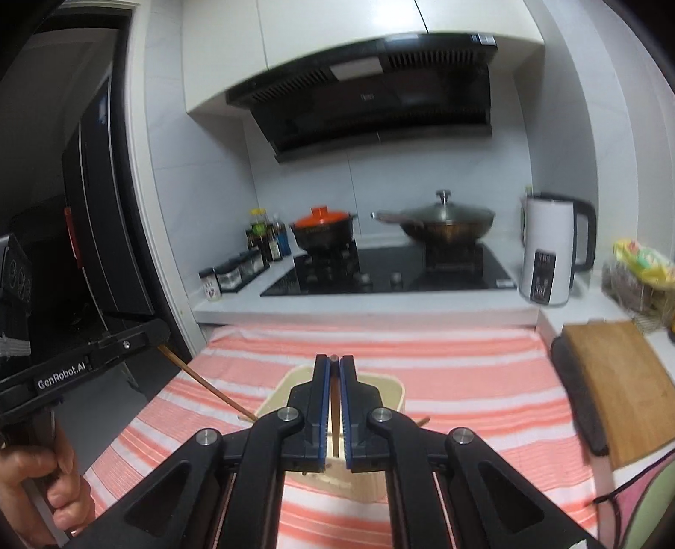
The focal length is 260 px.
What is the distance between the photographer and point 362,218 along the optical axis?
44.31 inches

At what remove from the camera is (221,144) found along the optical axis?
3.135 ft

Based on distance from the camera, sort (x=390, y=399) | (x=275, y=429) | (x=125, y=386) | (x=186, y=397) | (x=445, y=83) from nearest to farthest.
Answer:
1. (x=275, y=429)
2. (x=390, y=399)
3. (x=186, y=397)
4. (x=445, y=83)
5. (x=125, y=386)

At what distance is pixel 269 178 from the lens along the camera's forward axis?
117.1 cm

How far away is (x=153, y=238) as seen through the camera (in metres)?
0.667

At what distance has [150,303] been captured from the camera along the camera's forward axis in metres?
0.805

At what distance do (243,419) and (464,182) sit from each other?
1.076 m

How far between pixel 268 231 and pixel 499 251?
3.131 feet

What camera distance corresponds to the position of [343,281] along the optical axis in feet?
2.583

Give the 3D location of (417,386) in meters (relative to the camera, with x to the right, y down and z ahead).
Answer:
(0.143, 0.197, 0.422)

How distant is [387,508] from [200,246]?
0.938 metres

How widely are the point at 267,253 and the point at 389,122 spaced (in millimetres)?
746

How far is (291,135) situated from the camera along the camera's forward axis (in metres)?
0.923

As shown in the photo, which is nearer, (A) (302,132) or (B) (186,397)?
(B) (186,397)

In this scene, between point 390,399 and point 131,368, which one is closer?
point 390,399

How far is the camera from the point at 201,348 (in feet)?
2.719

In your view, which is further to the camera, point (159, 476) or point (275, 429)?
point (275, 429)

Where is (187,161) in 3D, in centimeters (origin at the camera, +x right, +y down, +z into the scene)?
(-54.7, -42.3, 78.8)

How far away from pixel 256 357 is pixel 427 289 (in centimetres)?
45.8

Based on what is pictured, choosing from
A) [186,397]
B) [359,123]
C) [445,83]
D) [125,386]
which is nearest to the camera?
[186,397]

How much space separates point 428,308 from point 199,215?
0.828 meters

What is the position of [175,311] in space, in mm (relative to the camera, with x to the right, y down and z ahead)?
(-541, 115, 750)

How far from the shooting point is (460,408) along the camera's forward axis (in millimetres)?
351
